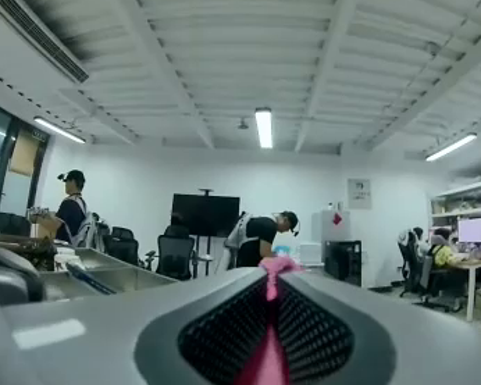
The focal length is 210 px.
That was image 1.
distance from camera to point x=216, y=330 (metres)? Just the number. 0.079
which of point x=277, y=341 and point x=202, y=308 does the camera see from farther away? point x=277, y=341
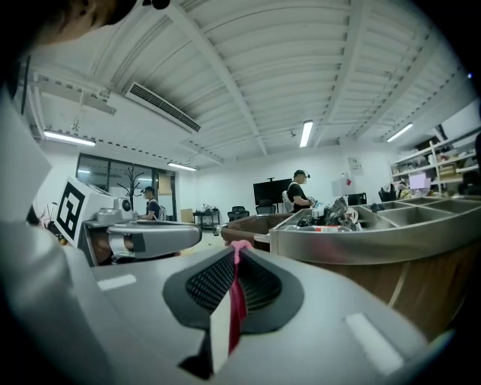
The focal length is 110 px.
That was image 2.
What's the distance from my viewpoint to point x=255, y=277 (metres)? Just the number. 0.079
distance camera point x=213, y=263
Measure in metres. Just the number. 0.073
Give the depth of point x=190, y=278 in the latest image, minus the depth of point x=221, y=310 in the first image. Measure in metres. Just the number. -0.027
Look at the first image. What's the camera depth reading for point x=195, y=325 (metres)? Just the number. 0.070
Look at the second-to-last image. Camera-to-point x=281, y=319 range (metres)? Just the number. 0.108
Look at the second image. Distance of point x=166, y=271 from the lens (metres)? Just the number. 0.053
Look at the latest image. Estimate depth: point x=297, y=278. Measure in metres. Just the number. 0.053
